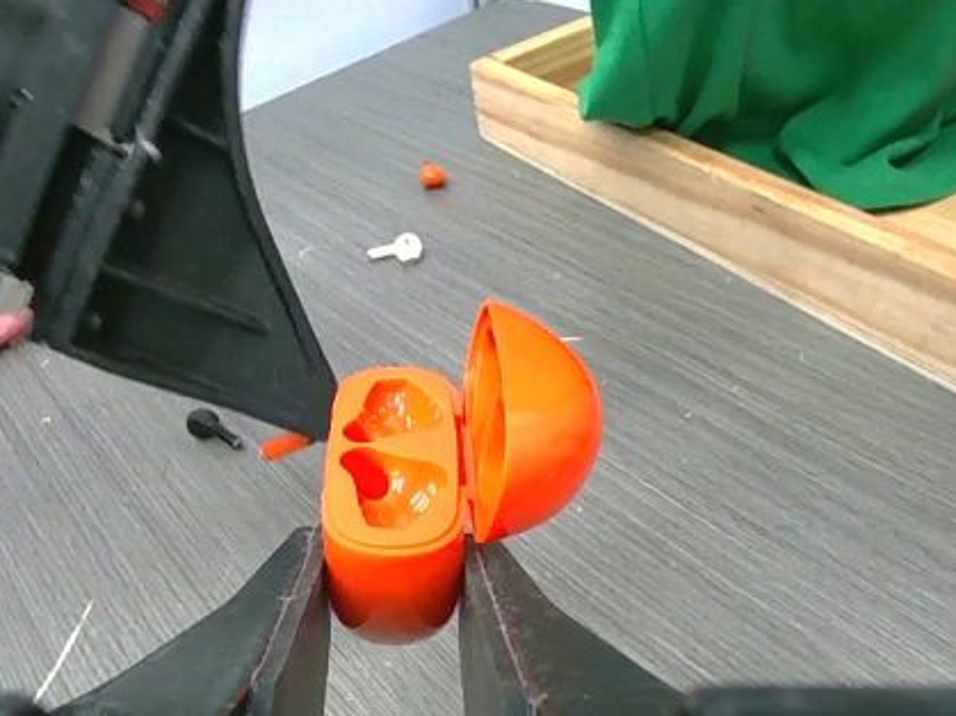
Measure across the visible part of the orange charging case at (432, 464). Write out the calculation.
Physical size ≈ 4.6 cm
Opposite edges: (326, 568), (561, 338)
Size in pixels = √((561 - 326)² + (568 - 338)²) = 329 px
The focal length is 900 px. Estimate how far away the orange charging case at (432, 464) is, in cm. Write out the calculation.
Distance from the camera = focal length × physical size / size in pixels = 900 × 4.6 / 329 = 12.6 cm
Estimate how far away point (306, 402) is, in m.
0.25
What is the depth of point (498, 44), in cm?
74.4
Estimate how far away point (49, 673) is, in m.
0.35
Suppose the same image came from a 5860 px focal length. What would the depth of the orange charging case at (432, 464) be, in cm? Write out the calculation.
Distance from the camera = focal length × physical size / size in pixels = 5860 × 4.6 / 329 = 81.9 cm
